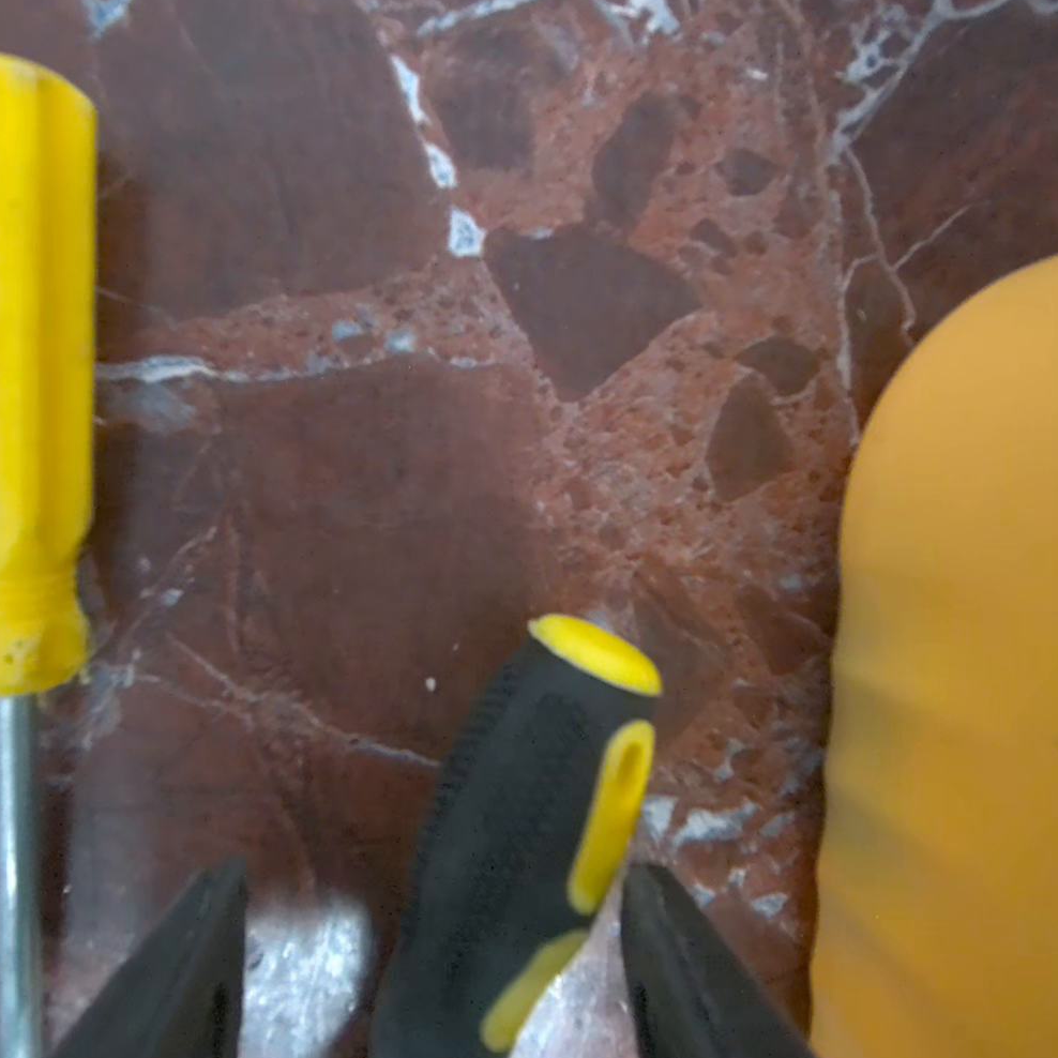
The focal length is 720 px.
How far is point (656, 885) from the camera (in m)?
0.087
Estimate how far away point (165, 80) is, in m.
0.097
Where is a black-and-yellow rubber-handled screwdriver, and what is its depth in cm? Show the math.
Pixel: (545, 774)
Edges: (414, 867), (590, 924)
Size in the image = √((590 − 414)² + (924 − 867)²) = 185 px
Physical size ≈ 2.2 cm
Distance from the camera = focal length × physical size ÷ size in the image = 720 × 2.2 ÷ 185 = 8.6 cm
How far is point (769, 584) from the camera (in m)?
0.115
